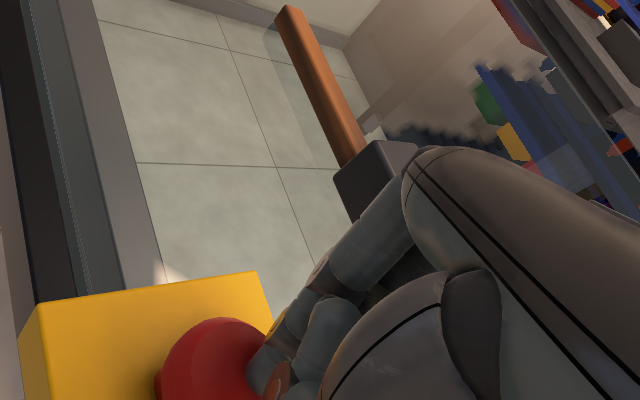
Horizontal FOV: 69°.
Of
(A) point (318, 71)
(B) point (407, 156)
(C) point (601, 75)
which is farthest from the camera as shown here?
(C) point (601, 75)

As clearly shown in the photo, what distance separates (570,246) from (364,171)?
320 mm

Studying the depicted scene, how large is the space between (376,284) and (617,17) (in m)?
3.971

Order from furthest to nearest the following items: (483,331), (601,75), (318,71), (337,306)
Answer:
(601,75) > (318,71) > (337,306) > (483,331)

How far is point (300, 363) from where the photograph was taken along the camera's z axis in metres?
0.146

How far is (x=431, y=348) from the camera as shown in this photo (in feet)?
0.274

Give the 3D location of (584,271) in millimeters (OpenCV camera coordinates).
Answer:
(40, 11, 72)

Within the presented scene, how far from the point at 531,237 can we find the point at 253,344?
0.450 feet

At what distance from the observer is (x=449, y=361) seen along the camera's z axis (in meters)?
0.082

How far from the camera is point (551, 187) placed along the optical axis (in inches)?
3.89

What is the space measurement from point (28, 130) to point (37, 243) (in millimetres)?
74

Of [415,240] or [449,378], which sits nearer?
[449,378]

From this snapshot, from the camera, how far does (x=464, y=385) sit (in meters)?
0.081

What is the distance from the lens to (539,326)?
71 mm

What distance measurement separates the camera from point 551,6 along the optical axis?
5.461ft

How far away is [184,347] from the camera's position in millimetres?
179

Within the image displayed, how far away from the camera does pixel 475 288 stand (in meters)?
0.086

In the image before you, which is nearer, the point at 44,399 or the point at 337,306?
the point at 337,306

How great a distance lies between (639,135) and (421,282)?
7.600ft

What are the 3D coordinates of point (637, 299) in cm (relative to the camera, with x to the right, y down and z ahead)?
(4.3, 1.4, 6.4)

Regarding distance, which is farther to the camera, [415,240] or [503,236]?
[415,240]

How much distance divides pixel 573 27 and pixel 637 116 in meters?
0.409

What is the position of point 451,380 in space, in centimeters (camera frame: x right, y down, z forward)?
(2.3, 3.2, 8.2)
